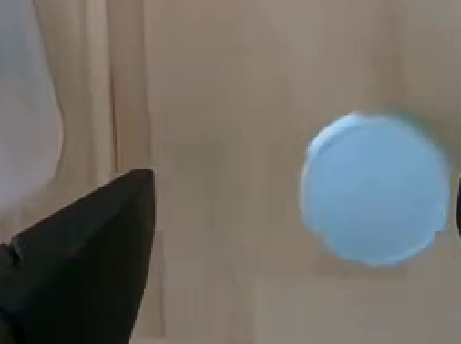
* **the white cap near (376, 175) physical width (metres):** 0.03
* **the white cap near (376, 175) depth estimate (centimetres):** 10
